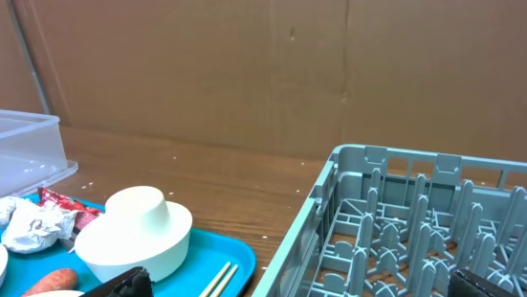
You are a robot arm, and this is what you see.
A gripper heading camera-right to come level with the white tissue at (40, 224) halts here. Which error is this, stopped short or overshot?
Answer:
overshot
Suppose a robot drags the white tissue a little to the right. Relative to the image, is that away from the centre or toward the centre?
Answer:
toward the centre
